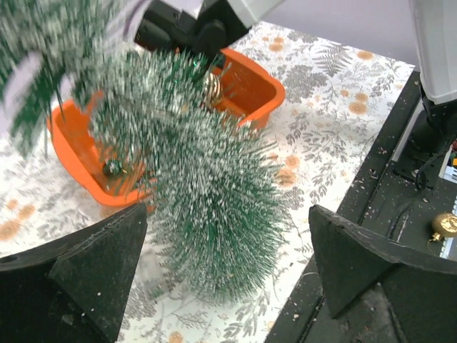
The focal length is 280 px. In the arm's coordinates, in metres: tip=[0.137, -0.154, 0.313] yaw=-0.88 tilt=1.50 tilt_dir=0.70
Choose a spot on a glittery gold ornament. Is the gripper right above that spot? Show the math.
Glittery gold ornament: pixel (445, 221)
Going straight down, the gripper lands at: (239, 314)
Offset right in the image ≈ 0.321 m
Offset up in the image ≈ 0.124 m
Image right, in the arm's axes = (cos(yaw), sin(yaw)) = (cos(-0.88), sin(-0.88)) = (0.637, -0.771)
Image up, in the arm's axes = (-sin(yaw), cos(yaw)) = (0.771, 0.637)
Move = offset right × image right + offset up × image up = 0.321 × (0.637, -0.771) + 0.124 × (0.771, 0.637) = (0.300, -0.169) m
Goal = tip + move = (0.137, -0.154) + (0.300, -0.169) = (0.437, -0.323) m
Distance to move = √(0.300² + (-0.169)²) = 0.344 m
Lined up (within 0.02 m)? 0.344 ≥ 0.02, so no
